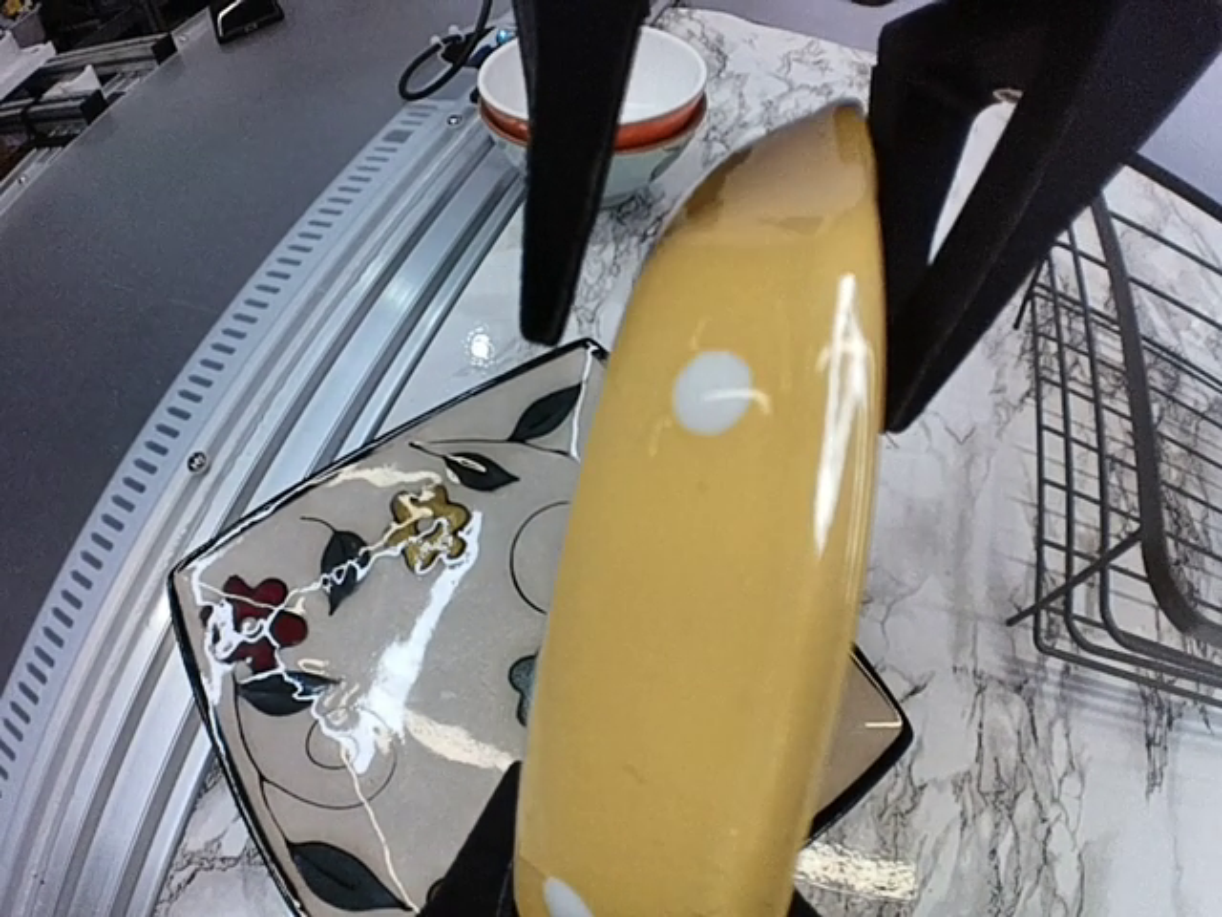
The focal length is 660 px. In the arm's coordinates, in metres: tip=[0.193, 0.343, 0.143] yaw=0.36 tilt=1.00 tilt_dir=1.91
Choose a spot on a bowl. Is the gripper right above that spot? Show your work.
Bowl: at (669, 77)
Spot straight below the gripper: (610, 783)
Gap right in the picture ≈ 0.041 m
Gap up in the picture ≈ 0.332 m
Picture right, in the arm's axes = (cos(yaw), sin(yaw)) = (cos(0.36), sin(0.36)) = (0.936, 0.352)
Picture up, in the arm's axes = (-sin(yaw), cos(yaw)) = (-0.352, 0.936)
Move = gap right · picture right + gap up · picture up = 0.041 · (0.936, 0.352) + 0.332 · (-0.352, 0.936) = (-0.078, 0.325) m
New position = tip + move = (0.193, 0.343) + (-0.078, 0.325) = (0.115, 0.668) m
Distance to move = √((-0.078)² + 0.325²) = 0.334 m
Lined up (within 0.02 m)? 0.334 ≥ 0.02, so no
